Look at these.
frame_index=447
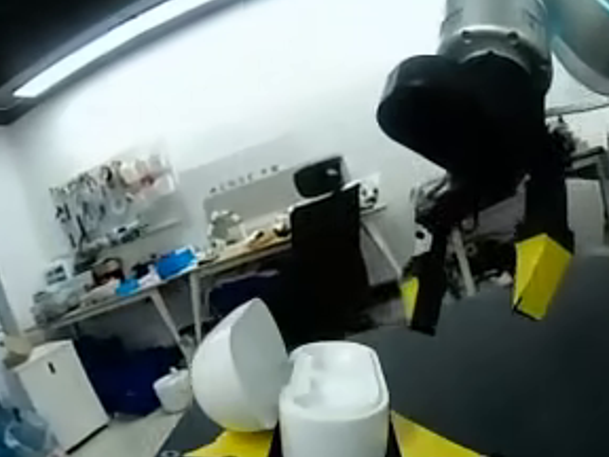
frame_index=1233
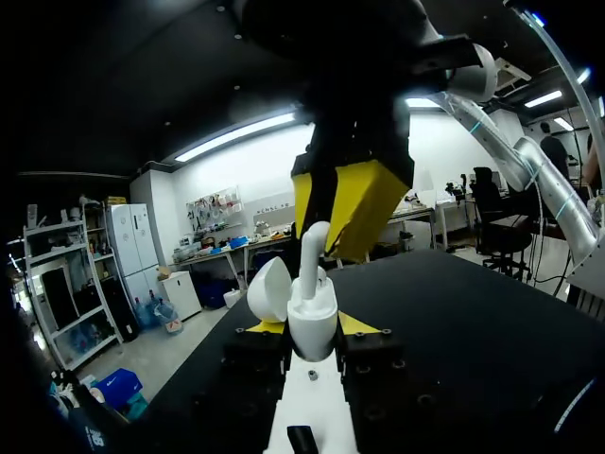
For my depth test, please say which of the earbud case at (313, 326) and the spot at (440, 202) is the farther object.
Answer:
the spot at (440, 202)
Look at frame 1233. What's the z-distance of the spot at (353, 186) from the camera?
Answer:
7 centimeters
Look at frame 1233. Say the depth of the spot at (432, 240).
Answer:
229 centimeters
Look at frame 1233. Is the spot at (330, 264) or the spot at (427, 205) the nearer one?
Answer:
the spot at (427, 205)
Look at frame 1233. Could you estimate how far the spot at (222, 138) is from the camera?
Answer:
257 centimeters
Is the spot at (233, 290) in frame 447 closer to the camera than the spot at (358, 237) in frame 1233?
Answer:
no
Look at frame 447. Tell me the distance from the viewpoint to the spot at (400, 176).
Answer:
302 centimeters
